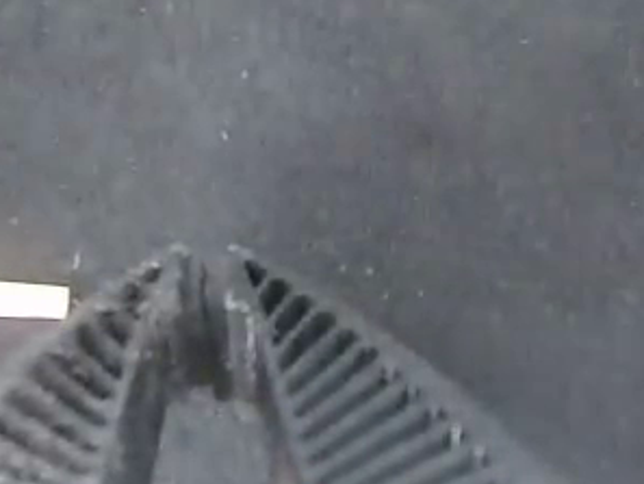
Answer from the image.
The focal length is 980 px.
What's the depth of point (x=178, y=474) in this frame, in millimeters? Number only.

152

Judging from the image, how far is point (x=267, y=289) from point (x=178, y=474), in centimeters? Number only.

4.4

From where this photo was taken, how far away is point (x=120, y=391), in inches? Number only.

4.1

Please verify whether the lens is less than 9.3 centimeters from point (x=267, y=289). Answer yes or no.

no

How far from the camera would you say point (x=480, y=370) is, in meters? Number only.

0.152

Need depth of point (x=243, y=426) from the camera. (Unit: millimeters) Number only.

151

